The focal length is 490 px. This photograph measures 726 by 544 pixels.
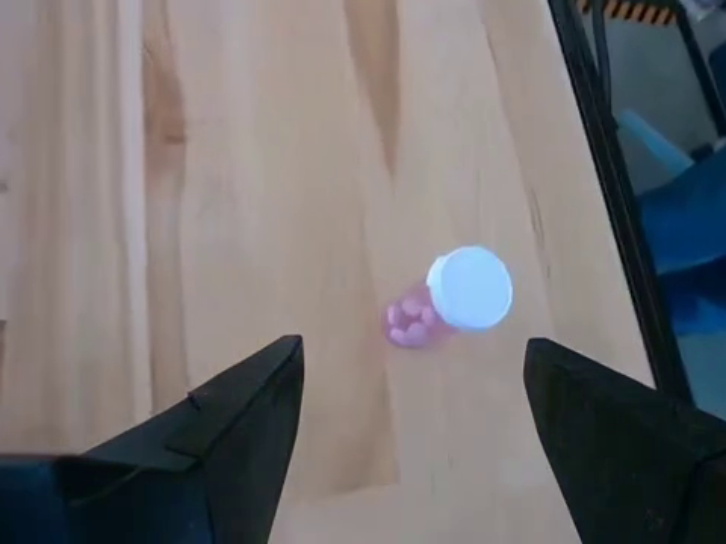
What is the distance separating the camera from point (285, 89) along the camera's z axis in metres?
0.231

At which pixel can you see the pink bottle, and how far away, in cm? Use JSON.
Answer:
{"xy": [452, 296], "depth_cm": 14.8}

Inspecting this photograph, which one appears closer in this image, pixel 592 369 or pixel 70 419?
pixel 592 369

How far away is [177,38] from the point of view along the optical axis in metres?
0.222

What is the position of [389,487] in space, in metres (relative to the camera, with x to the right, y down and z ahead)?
(0.011, 0.086, 0.195)

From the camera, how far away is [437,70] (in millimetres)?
261

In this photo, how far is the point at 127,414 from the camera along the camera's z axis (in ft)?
0.578

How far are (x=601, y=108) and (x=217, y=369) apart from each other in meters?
0.260

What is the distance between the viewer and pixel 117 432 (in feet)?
0.571

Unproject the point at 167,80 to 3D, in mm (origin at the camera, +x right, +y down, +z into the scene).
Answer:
(-85, -83, 215)

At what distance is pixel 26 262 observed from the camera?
0.181 metres

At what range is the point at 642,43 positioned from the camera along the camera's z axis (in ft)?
5.396

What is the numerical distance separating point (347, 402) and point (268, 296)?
5.4 centimetres

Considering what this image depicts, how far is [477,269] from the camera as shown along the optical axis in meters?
0.152

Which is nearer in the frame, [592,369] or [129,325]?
[592,369]

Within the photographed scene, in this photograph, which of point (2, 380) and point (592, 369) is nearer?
point (592, 369)

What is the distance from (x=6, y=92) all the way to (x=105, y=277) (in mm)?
84
